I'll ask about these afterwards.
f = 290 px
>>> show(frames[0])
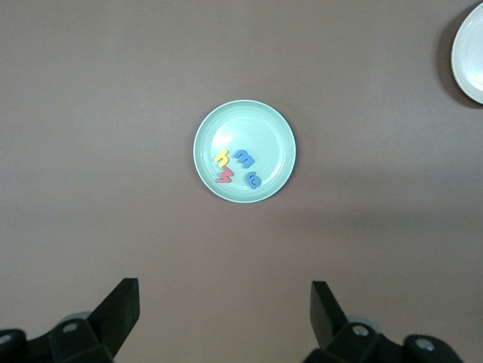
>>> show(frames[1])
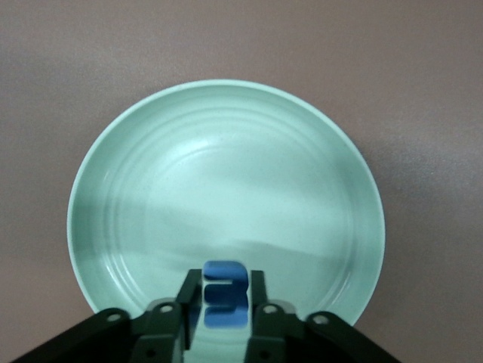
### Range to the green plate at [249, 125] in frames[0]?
23.0 inches

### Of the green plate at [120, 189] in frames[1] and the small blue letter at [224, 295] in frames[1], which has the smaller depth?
the small blue letter

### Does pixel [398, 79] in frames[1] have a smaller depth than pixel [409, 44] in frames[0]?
yes

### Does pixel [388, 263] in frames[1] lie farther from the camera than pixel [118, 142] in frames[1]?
yes

